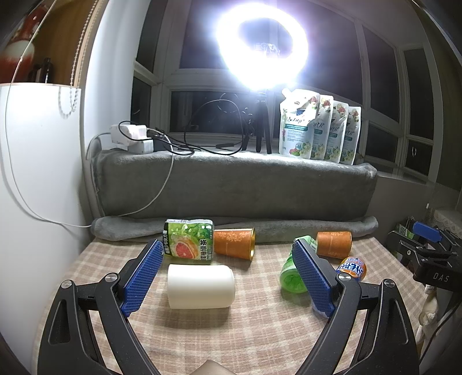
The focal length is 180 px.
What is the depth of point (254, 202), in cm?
43.5
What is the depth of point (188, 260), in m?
0.35
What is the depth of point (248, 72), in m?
0.41
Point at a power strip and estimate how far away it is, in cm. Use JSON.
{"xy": [140, 146], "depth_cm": 38.9}
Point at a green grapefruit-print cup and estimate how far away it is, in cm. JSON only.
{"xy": [188, 240], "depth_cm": 31.8}
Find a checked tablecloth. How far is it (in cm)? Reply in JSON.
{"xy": [201, 340], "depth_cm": 18.5}
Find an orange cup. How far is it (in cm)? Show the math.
Location: (235, 244)
Opposite edges: (234, 228), (234, 258)
Apparent size = 258 − 228 = 30 px
Physical size ≈ 6.1 cm
Depth = focal length × physical size ÷ apparent size = 180 × 6.1 ÷ 30 = 36.6 cm
